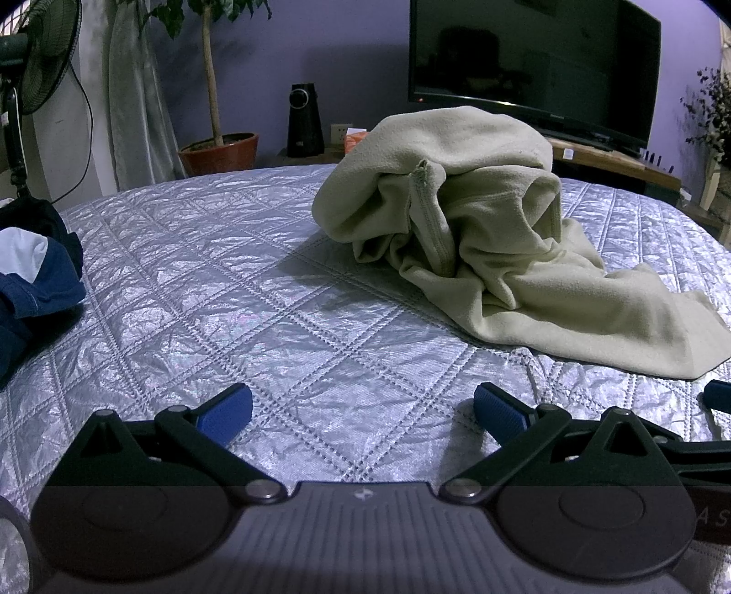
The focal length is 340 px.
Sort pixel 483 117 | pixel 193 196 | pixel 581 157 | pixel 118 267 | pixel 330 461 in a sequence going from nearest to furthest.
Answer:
pixel 330 461 → pixel 483 117 → pixel 118 267 → pixel 193 196 → pixel 581 157

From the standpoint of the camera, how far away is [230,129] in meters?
0.837

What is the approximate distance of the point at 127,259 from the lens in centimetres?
24.7

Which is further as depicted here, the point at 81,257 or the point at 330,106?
the point at 330,106

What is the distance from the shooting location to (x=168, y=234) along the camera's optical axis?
0.278 metres

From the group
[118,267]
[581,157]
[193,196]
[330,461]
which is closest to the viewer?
[330,461]

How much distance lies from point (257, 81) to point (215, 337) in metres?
0.923

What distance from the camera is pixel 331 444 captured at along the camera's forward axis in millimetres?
131

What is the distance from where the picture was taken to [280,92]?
790 mm

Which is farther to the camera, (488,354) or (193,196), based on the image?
(193,196)

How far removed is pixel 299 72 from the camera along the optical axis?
759mm

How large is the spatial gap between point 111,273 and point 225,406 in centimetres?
21.5

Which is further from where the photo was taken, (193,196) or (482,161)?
(193,196)

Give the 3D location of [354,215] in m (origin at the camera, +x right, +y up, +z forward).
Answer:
(-0.008, 0.062, 0.201)

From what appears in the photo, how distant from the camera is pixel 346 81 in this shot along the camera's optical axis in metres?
0.784

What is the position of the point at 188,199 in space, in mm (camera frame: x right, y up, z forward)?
(-206, 136, 341)

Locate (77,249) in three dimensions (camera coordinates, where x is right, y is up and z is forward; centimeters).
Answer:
(-25.5, 6.1, 22.0)

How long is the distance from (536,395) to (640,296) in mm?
93

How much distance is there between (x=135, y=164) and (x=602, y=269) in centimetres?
86.4

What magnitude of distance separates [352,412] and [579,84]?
37.47 inches

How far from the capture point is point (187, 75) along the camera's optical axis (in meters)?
0.720

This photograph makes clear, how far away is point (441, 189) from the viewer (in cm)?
17.0

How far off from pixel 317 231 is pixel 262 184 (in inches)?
5.83
